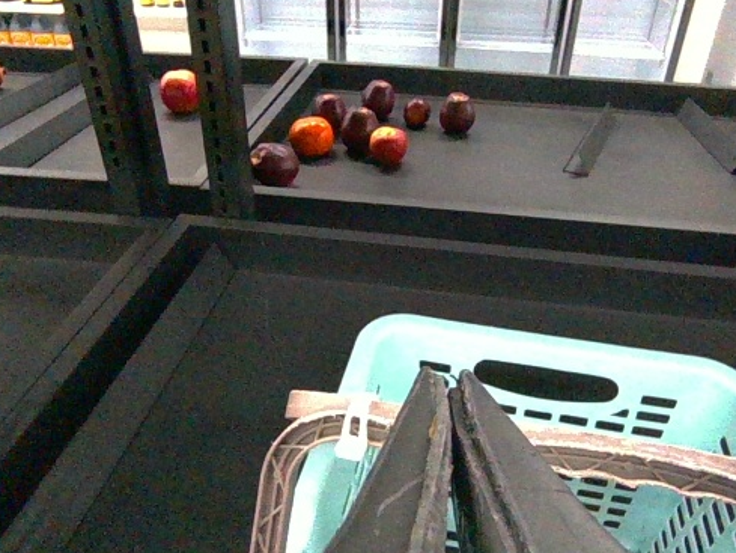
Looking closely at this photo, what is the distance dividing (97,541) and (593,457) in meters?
0.458

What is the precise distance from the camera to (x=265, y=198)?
915mm

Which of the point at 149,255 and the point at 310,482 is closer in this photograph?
the point at 310,482

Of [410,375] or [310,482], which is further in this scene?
[410,375]

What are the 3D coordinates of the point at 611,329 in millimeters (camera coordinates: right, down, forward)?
(309, 67, 751)

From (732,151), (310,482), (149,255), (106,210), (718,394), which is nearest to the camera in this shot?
(310,482)

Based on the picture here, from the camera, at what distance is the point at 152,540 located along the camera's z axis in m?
0.520

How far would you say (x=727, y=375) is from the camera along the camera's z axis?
1.335ft

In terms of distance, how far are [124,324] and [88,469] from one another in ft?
0.570

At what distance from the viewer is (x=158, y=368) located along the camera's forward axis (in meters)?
0.677

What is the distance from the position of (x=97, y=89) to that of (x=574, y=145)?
0.948 metres

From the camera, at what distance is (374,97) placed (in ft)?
4.415

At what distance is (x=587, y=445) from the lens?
22.6 centimetres

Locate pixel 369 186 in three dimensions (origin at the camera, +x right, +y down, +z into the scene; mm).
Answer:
(3, -167, 1109)

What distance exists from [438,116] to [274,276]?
75.4cm

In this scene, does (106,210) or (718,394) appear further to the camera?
(106,210)

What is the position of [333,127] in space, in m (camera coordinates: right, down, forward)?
(-0.073, -0.317, 1.270)

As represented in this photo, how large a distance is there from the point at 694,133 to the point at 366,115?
0.758m

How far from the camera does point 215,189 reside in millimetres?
837

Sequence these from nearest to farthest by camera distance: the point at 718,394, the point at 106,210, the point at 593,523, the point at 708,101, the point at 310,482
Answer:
the point at 593,523, the point at 310,482, the point at 718,394, the point at 106,210, the point at 708,101

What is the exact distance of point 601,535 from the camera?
6.4 centimetres

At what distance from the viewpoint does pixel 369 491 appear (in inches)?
2.73

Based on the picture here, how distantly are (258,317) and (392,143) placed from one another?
52.7 cm
